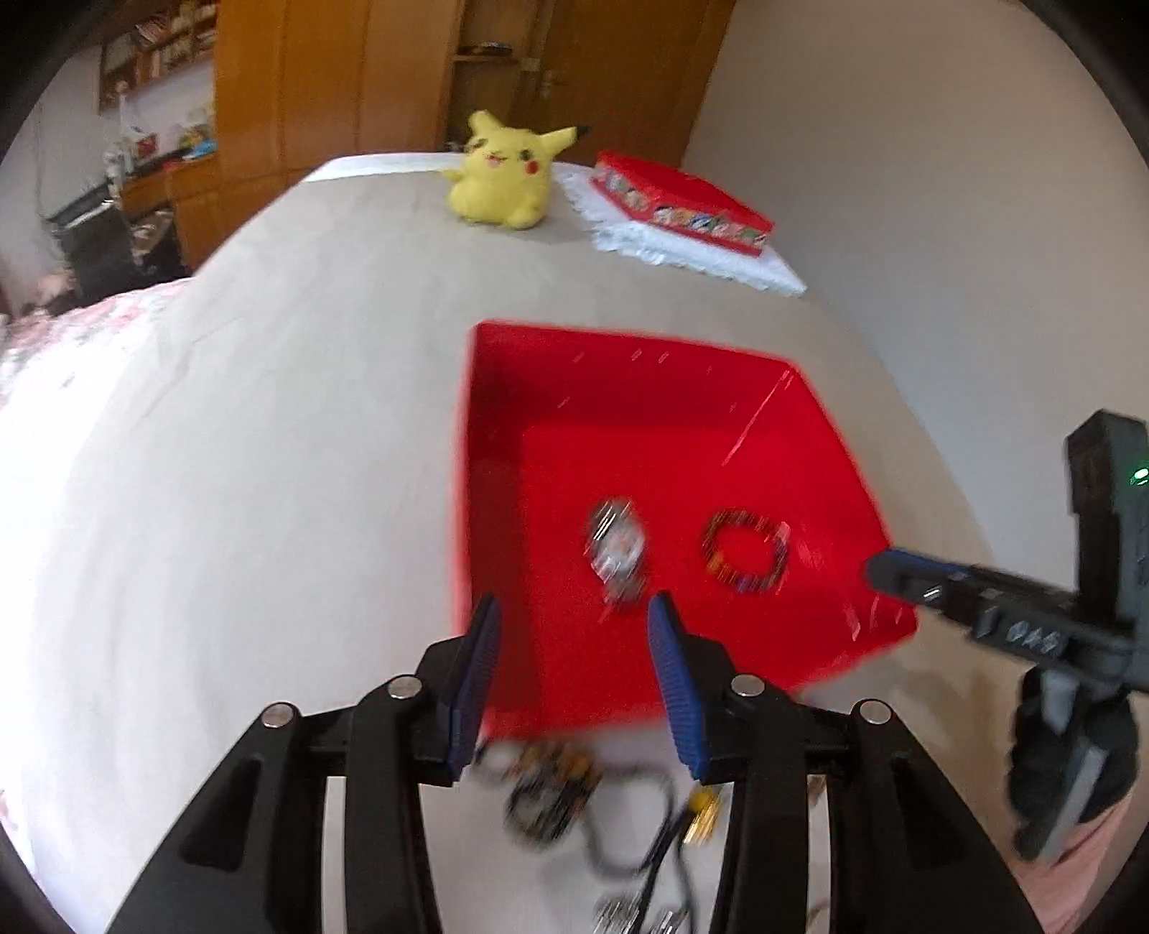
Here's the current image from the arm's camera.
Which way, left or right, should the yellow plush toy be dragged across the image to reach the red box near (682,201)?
right
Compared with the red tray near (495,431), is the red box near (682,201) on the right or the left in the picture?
right
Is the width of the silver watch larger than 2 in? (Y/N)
N.
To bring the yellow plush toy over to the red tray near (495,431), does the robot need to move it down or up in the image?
down
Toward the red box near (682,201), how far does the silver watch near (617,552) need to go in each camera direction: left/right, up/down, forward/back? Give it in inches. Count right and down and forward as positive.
[5.0, -17.1, 10.6]
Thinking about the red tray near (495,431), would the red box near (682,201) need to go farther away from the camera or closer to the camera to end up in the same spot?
closer
